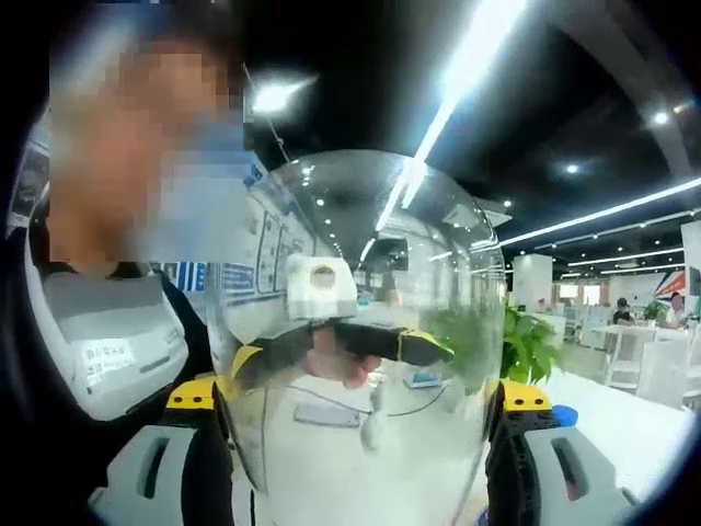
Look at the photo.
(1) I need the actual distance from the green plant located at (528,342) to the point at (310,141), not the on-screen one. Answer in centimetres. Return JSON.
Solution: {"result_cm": 312.9}
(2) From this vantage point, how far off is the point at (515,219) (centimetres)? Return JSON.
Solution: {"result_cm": 352.2}
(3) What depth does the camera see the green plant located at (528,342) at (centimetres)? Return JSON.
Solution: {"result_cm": 38.6}
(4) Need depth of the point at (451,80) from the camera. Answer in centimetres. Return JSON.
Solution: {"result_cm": 138.3}
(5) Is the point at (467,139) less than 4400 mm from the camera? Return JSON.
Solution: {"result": true}
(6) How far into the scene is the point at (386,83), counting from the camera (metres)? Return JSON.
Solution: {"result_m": 1.631}
